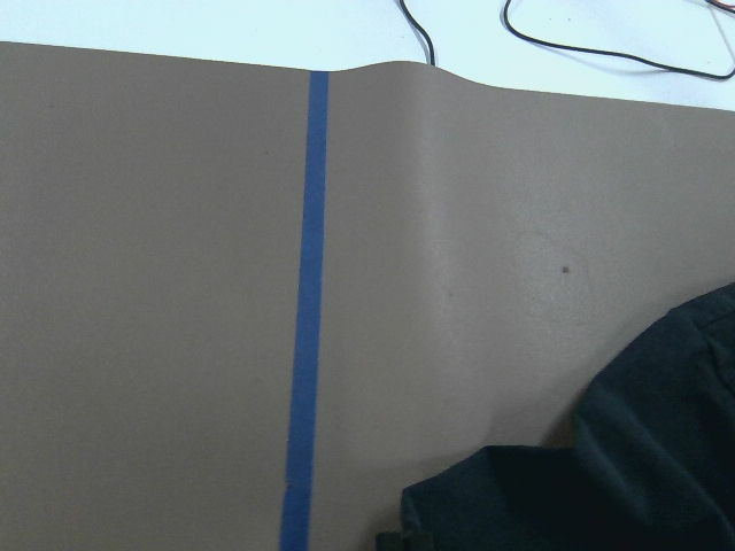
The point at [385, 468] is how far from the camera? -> 20.5 cm
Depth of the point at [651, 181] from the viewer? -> 28.9 cm
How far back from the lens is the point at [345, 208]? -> 25.7 cm
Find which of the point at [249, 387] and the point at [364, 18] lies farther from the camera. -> The point at [364, 18]
